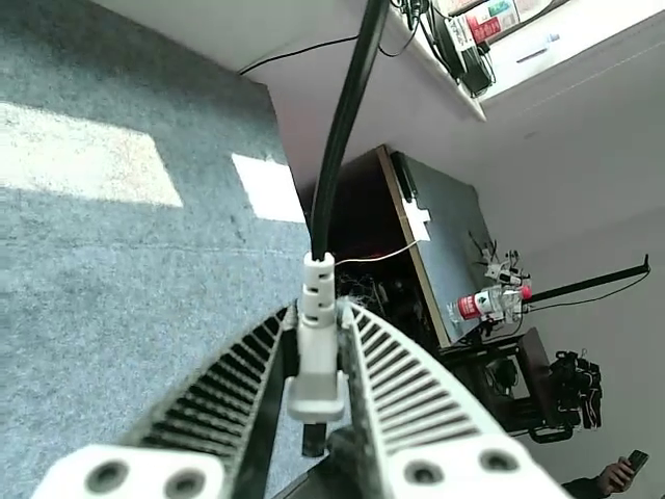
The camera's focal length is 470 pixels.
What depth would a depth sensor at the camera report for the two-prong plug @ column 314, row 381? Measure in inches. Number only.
4.9
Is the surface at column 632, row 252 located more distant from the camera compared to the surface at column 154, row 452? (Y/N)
Y
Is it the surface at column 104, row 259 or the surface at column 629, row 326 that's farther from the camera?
surface at column 629, row 326
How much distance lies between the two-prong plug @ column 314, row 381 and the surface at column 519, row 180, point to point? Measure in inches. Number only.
74.9
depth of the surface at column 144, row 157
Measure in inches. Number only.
20.1
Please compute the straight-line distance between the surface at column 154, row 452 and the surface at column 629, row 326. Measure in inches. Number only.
86.7
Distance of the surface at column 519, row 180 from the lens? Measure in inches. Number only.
72.8
